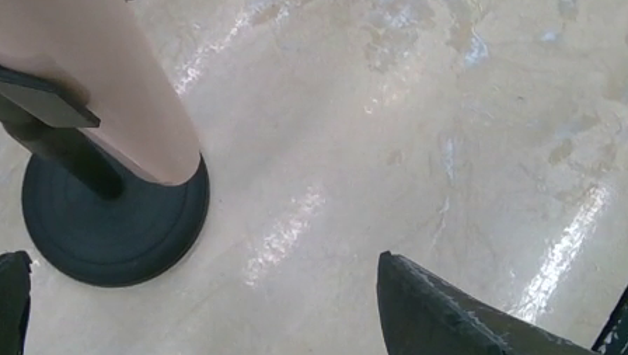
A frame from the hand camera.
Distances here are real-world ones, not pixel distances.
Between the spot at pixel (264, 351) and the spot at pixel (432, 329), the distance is 23.5 centimeters.
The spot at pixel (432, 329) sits 11.3 centimeters from the camera.
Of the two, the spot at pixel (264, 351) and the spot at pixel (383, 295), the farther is the spot at pixel (264, 351).
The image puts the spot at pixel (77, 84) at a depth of 14.9 centimeters.
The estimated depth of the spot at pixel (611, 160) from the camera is 37.5 centimeters.
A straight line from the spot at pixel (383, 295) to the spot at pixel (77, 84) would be 9.3 centimeters long.
